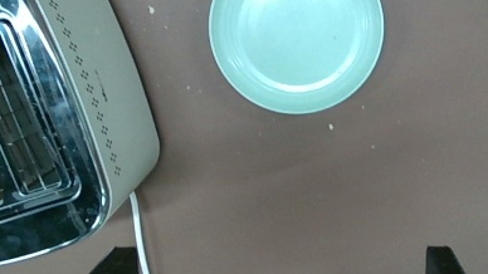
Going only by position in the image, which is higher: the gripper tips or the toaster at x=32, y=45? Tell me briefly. The toaster at x=32, y=45 is higher in the image.
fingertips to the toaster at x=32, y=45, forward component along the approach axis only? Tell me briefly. About 23.0 centimetres along the axis.
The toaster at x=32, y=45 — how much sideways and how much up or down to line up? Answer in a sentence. Slide 21.7 centimetres to the left and 6.4 centimetres up.
